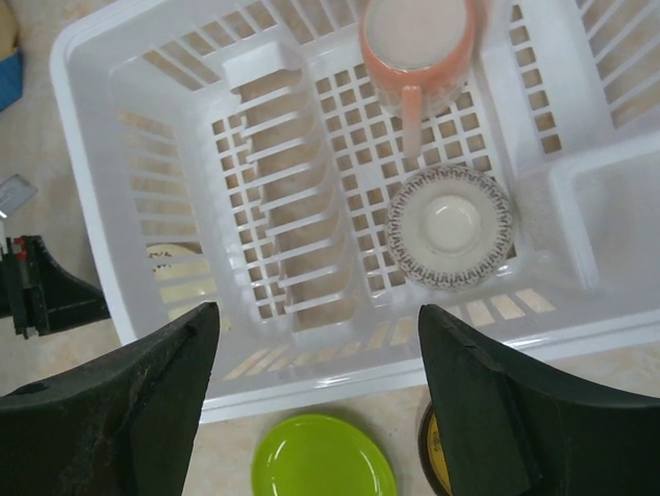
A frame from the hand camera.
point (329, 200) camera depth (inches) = 15.6
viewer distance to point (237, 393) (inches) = 11.1
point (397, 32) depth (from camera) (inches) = 11.5
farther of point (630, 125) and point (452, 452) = point (630, 125)
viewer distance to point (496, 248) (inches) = 12.9
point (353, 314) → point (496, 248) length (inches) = 5.7
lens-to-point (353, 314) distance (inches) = 15.6
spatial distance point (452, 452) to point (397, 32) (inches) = 10.9
